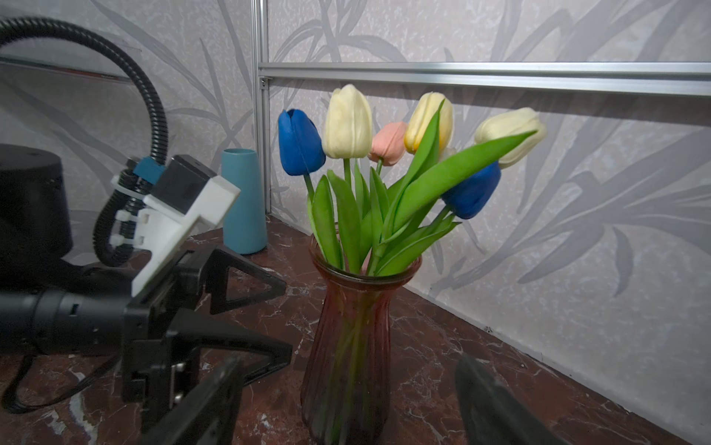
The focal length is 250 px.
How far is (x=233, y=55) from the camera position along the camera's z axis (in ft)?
2.17

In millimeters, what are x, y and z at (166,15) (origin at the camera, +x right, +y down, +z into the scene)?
(-389, -423, 539)

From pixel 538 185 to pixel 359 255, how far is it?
364 millimetres

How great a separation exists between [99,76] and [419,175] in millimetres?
559

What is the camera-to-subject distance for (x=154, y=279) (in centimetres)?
17.6

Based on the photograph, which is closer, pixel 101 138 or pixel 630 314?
pixel 630 314

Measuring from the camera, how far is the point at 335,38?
55.9cm

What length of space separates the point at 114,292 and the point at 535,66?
19.90 inches

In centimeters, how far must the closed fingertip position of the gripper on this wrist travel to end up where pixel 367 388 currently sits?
17.2

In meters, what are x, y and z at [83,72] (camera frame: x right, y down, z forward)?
(-0.423, -0.229, 0.401)

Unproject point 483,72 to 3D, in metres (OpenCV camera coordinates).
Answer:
(0.206, -0.214, 0.374)

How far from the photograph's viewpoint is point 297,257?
23.80 inches

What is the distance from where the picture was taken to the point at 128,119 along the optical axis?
1.786ft

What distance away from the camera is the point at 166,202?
166 mm

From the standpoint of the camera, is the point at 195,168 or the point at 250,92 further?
the point at 250,92

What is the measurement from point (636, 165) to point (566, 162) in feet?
0.23

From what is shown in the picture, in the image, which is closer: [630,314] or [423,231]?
[423,231]

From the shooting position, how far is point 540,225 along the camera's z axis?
40.4 centimetres

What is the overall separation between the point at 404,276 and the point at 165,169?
0.18m

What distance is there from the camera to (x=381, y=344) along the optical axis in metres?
0.23

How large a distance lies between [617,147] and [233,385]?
493 mm

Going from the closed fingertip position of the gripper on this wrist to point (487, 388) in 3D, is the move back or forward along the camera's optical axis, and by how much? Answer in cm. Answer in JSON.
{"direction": "back", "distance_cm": 2.0}

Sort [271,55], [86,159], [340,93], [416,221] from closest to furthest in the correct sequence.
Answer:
[340,93], [416,221], [86,159], [271,55]

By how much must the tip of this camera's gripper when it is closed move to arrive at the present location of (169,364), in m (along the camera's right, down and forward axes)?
(-0.097, 0.023, 0.045)

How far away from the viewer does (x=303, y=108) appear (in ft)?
2.19

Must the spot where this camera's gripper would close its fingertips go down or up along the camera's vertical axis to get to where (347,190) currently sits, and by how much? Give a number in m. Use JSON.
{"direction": "up", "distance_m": 0.073}

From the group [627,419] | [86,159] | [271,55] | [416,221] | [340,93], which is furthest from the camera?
[271,55]
